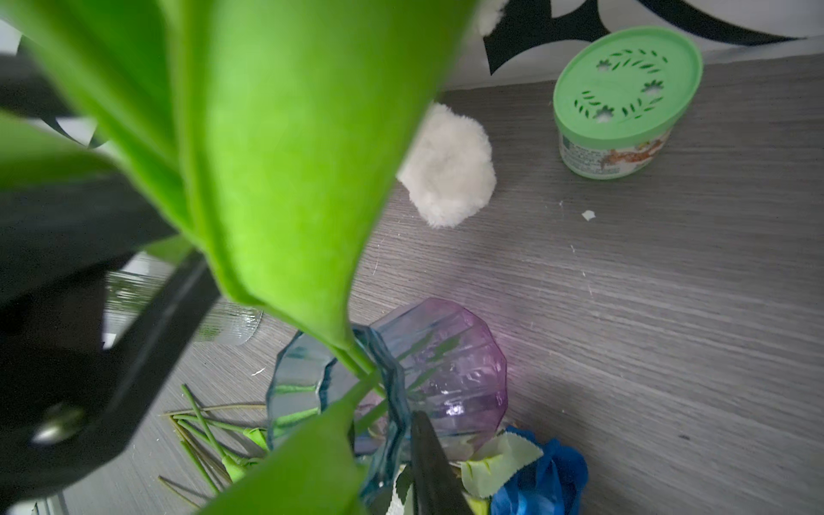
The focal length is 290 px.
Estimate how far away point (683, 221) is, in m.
0.177
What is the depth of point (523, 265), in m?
0.217
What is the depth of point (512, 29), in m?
0.240
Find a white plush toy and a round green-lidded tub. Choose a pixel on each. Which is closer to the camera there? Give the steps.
White plush toy: pixel (447, 172), depth ≈ 18.4 cm
Round green-lidded tub: pixel (628, 84), depth ≈ 16.3 cm
Depths: 16.3 < 18.4
Closer to the camera: round green-lidded tub
